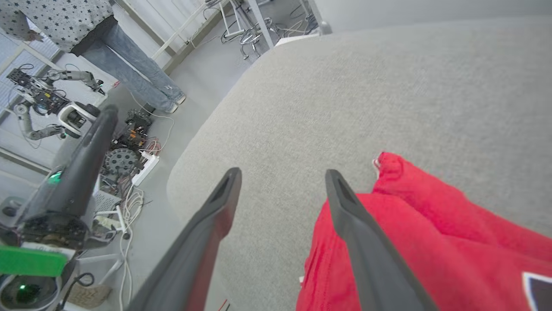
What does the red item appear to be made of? It appears to be made of soft fabric.
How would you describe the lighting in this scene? The scene is brightly and fairly evenly lit.
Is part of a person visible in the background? Yes, in the upper left.
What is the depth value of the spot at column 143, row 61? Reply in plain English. It's about 2096 mm away.
